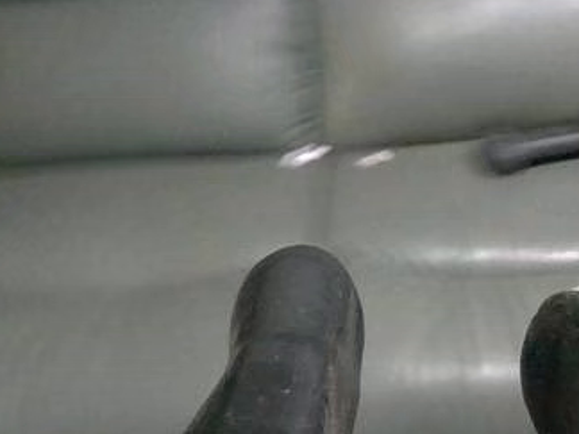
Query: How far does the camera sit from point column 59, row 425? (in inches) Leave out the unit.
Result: 24.9
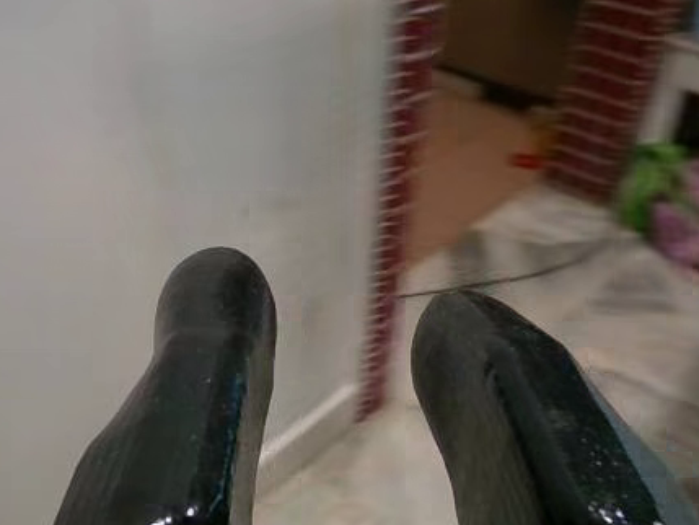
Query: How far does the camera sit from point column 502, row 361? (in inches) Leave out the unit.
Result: 2.9
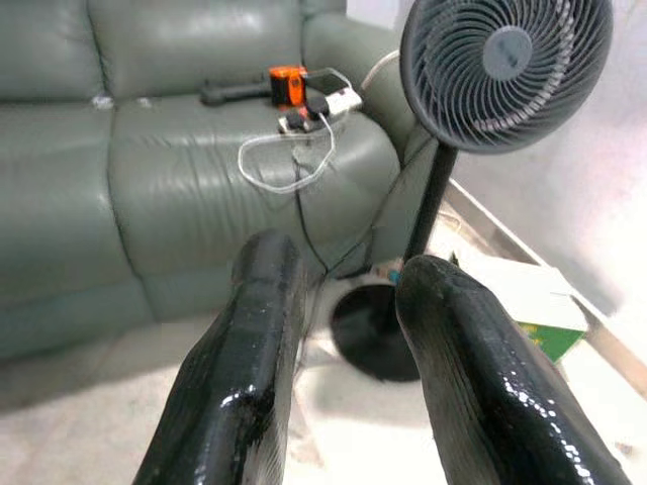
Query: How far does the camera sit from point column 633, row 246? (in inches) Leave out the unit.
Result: 37.5
